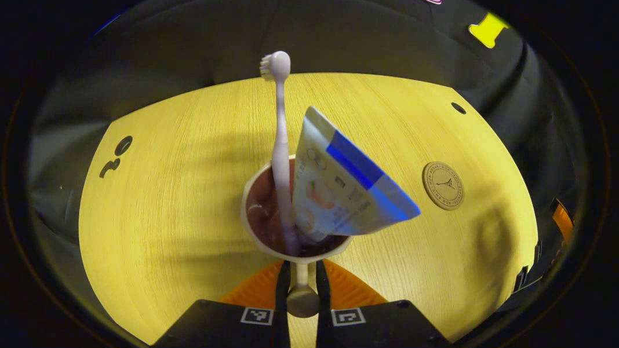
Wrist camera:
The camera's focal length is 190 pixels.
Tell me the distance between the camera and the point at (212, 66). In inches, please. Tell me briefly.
Depth: 10.0 in.

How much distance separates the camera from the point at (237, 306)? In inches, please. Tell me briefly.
Estimated at 2.4 in.

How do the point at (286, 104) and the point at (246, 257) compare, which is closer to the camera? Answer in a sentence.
The point at (246, 257) is the nearer one.

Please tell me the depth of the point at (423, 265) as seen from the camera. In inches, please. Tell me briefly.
Maybe 6.9 in.

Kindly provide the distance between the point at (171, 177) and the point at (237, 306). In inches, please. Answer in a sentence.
It's about 8.7 in.

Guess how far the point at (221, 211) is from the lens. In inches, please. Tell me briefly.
Roughly 7.5 in from the viewpoint.

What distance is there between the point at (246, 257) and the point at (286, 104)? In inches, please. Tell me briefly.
Somewhere around 10.4 in.

